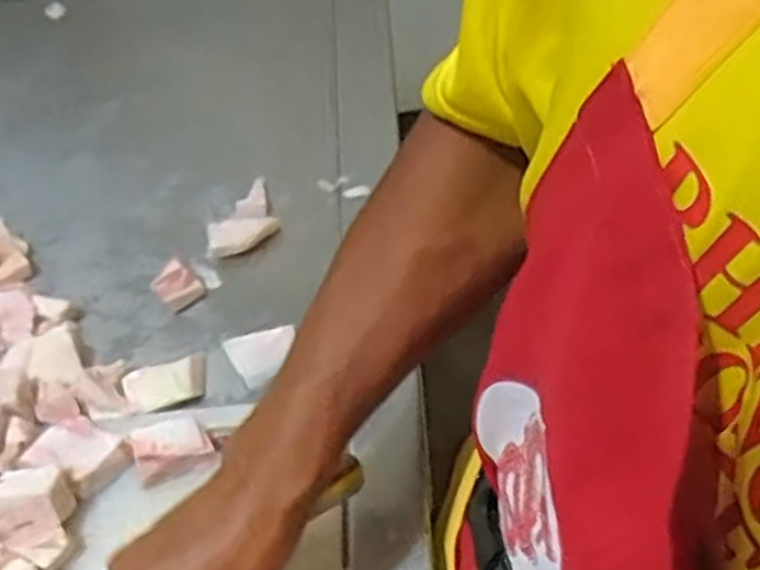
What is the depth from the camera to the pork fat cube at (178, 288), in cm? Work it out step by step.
Edges: (165, 264), (200, 299)
True size across the line of sight: about 3.7 cm
Size in the image = sqrt((200 - 165)^2 + (299 - 264)^2) = 49 px
Focal length: about 860 px
Depth = focal length * true size / size in the image = 860 * 3.7 / 49 = 64.9 cm
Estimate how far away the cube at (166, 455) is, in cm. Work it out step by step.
Edges: (134, 461), (206, 431)
True size across the line of sight: about 5.2 cm
Size in the image = sqrt((206 - 134)^2 + (461 - 431)^2) = 78 px
Depth = focal length * true size / size in the image = 860 * 5.2 / 78 = 57.3 cm
